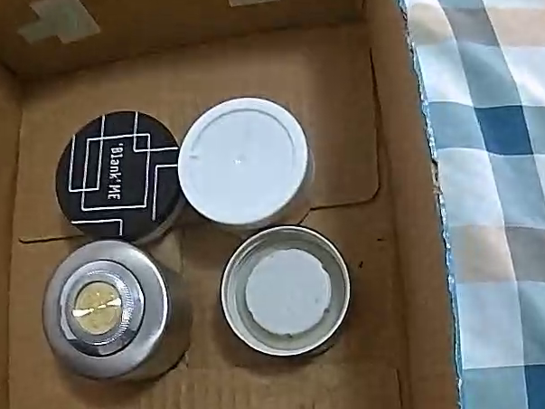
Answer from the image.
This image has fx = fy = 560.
**which way should the silver tin at pixel (104,309) move sideways to be horizontally centered in the image? one word please.**
right

**In the wrist camera image, does the silver tin at pixel (104,309) need to be moved right or left to be at the open metal-rimmed jar at pixel (287,292)?**
right

**Across the image, toward the white-lidded jar at pixel (244,175), which way does the black tin at pixel (122,186) need to go? Left or right?**
right

**Is the 40 mm finger gap too small to fit the white-lidded jar at pixel (244,175)? (Y/N)**
Y

**The white-lidded jar at pixel (244,175) remains still. In the picture, must the open metal-rimmed jar at pixel (287,292) travel down or up to get to it?**
up

